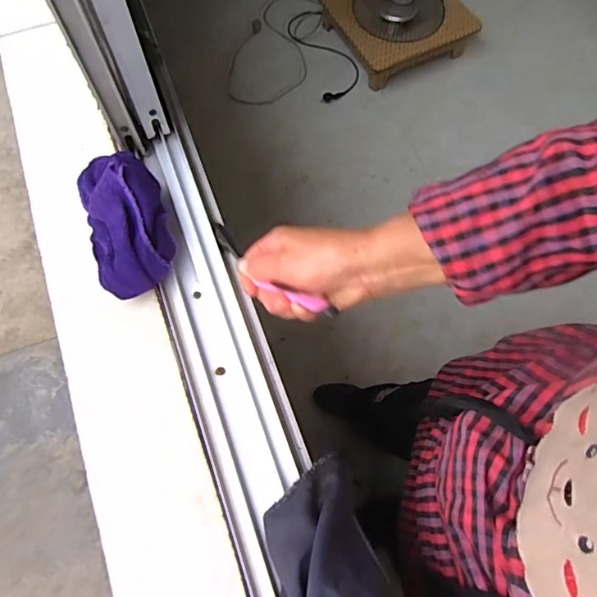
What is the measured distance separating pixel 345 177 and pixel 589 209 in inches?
53.04

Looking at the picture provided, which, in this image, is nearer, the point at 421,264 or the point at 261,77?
the point at 421,264

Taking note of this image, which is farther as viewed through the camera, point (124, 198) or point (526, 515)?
point (124, 198)

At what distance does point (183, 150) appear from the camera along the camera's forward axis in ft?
1.588

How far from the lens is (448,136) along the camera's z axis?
1634 millimetres

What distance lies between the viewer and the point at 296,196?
1594mm

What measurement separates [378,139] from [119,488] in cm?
153.0

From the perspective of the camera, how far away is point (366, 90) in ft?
5.700

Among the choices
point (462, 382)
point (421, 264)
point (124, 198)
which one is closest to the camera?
point (421, 264)

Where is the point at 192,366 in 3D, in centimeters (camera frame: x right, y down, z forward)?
(-9.4, 6.0, 41.1)

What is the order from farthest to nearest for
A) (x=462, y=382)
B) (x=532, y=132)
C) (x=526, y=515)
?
(x=532, y=132)
(x=462, y=382)
(x=526, y=515)

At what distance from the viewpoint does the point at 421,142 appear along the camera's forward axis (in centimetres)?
163.8

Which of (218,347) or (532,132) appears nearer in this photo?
(218,347)

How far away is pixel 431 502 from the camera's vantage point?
0.439m

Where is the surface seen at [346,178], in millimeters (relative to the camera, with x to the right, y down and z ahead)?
(164, -411, 1607)

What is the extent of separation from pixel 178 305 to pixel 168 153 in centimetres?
16.5

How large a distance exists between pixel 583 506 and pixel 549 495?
0.026m

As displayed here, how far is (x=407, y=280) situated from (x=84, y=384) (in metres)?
0.285

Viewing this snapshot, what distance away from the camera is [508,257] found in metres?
0.325

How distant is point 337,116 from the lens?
67.17 inches

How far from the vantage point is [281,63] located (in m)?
1.781

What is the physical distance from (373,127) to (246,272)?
144.1 cm

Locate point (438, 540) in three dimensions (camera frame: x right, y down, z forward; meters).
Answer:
(0.128, 0.223, 0.429)
